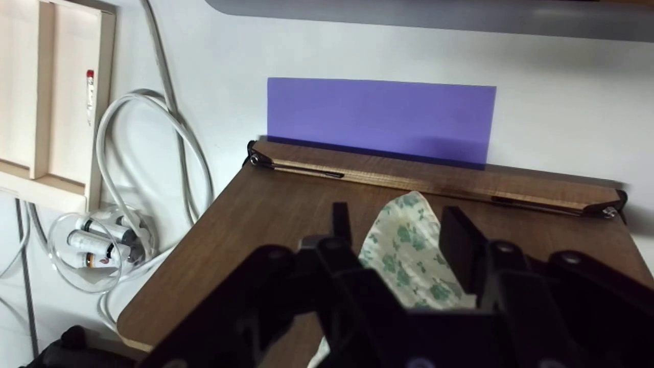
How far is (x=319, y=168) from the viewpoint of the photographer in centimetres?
42.1

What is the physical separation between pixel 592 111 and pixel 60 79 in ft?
2.17

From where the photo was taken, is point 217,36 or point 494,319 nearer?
point 494,319

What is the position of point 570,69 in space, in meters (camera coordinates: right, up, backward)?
(0.243, 0.117, -0.377)

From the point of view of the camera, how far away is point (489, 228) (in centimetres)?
35.7

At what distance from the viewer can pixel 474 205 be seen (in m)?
0.38

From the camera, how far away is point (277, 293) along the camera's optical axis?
11.1 cm

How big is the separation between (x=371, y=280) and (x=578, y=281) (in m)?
0.06

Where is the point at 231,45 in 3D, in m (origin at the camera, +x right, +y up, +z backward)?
(-0.119, 0.172, -0.459)

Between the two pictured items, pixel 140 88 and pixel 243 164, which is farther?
pixel 140 88

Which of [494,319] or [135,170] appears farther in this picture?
[135,170]

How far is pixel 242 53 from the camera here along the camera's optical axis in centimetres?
45.8

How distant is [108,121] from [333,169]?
33.2cm

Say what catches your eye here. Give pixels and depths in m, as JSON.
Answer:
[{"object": "light wooden tray", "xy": [46, 91], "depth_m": 0.525}]

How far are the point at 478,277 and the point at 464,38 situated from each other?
1.096 feet

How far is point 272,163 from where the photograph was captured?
0.44 m

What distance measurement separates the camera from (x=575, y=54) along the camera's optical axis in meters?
0.37

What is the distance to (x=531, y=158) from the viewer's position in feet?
1.33
